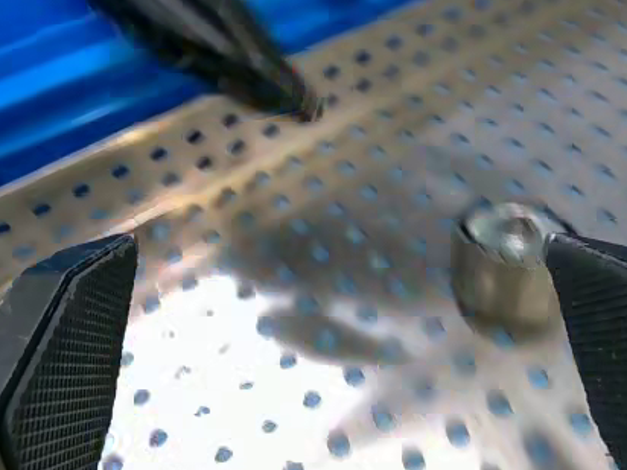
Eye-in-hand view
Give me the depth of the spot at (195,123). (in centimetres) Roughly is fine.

21 cm.

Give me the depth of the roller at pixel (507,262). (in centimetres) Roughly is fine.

17 cm.

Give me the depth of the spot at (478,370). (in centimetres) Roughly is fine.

18 cm.

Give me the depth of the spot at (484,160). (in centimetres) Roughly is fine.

23 cm.

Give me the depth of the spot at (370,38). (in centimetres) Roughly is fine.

23 cm.

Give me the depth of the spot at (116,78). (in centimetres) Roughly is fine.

20 cm.

